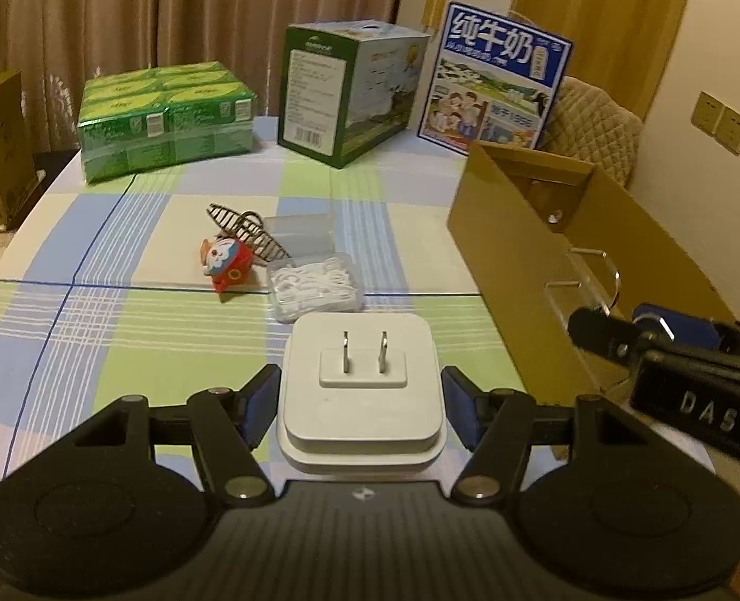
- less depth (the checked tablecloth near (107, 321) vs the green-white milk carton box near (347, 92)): checked tablecloth
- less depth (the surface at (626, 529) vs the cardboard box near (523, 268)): surface at (626, 529)
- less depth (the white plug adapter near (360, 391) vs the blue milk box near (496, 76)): white plug adapter
